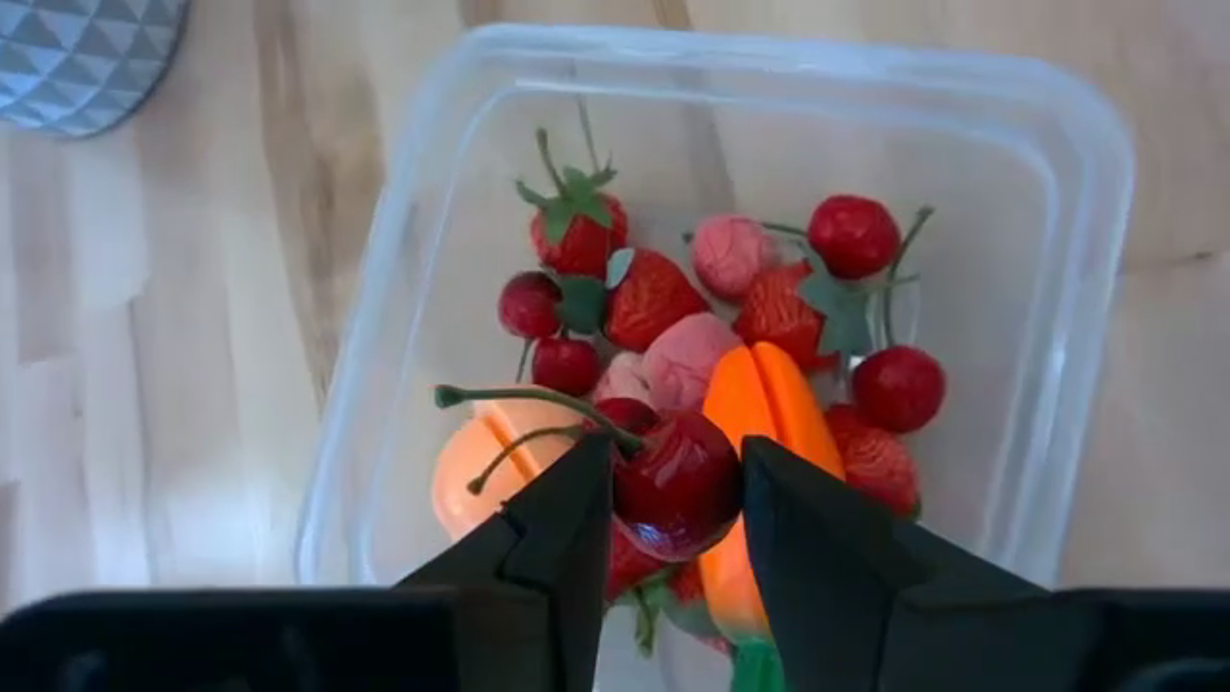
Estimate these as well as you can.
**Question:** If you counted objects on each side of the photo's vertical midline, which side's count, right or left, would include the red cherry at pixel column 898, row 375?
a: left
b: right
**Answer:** b: right

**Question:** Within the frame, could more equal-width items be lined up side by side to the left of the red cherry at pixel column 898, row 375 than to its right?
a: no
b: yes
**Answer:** b: yes

